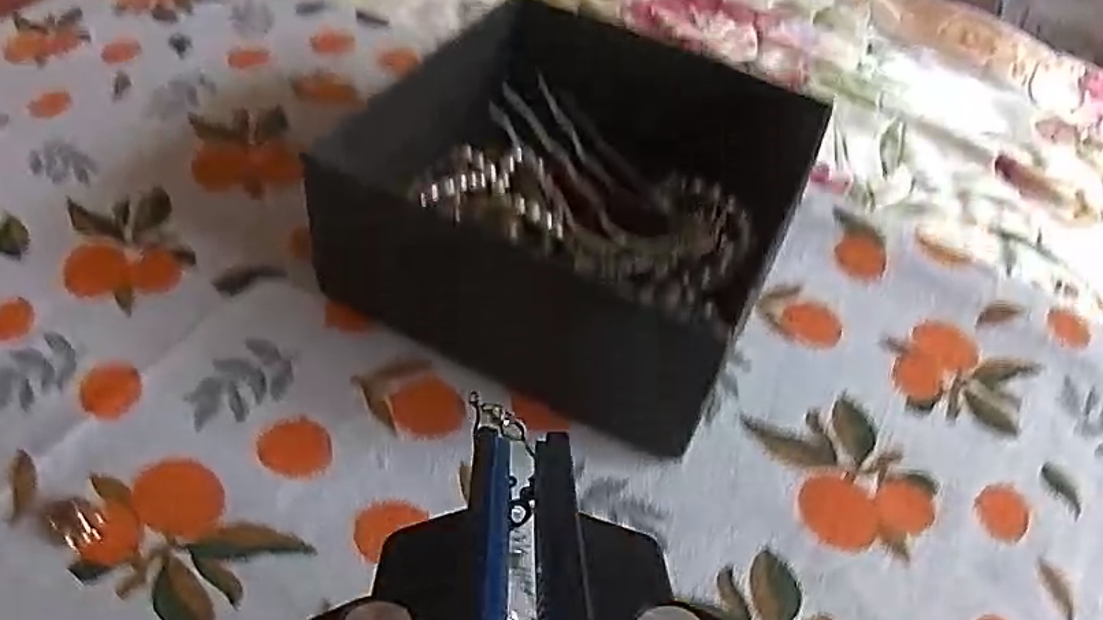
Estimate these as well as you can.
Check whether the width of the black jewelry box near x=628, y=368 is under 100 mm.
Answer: Nope.
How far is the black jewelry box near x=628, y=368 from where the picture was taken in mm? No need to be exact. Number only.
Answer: 216
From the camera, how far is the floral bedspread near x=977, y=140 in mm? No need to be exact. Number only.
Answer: 946
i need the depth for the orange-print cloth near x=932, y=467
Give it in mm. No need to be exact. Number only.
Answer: 237
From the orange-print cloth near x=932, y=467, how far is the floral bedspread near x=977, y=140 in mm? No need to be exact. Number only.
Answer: 862
